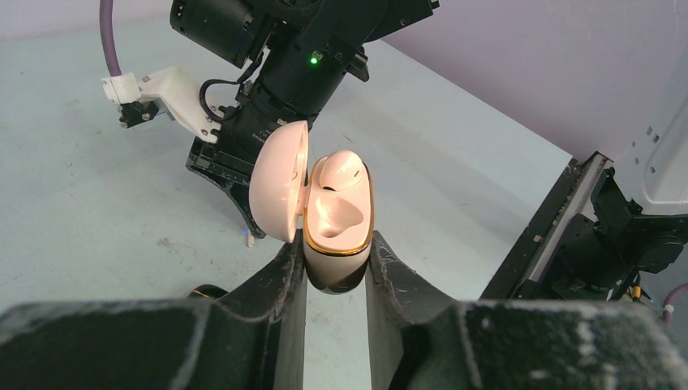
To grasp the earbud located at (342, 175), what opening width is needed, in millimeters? Approximately 15 mm.
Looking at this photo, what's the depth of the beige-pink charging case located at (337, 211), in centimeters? 11.6 cm or so.
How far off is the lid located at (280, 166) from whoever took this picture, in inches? The camera is 4.1 in from the lid located at (280, 166).
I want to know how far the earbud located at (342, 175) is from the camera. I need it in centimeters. The earbud located at (342, 175) sits about 12.2 cm away.
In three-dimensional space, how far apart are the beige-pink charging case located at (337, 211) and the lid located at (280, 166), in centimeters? roughly 2.5 cm
